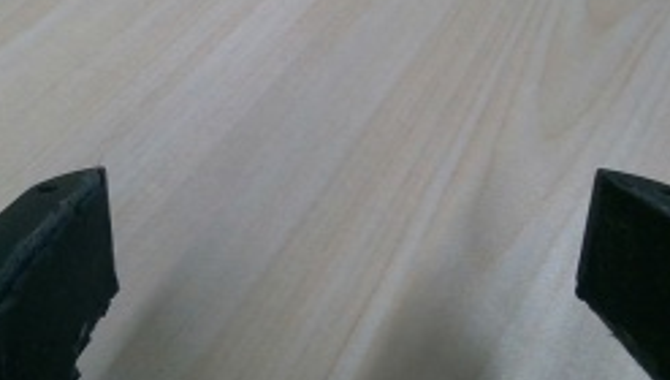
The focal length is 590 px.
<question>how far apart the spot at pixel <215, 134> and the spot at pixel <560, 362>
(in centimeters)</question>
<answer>8.8 centimeters</answer>
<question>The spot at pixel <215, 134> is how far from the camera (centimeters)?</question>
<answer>13.5 centimeters</answer>
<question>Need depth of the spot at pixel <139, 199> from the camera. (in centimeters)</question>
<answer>12.5 centimeters</answer>
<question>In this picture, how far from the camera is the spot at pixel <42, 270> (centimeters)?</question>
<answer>6.8 centimeters</answer>
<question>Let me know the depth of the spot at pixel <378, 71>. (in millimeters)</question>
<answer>150 millimeters</answer>
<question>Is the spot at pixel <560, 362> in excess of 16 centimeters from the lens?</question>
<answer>no</answer>
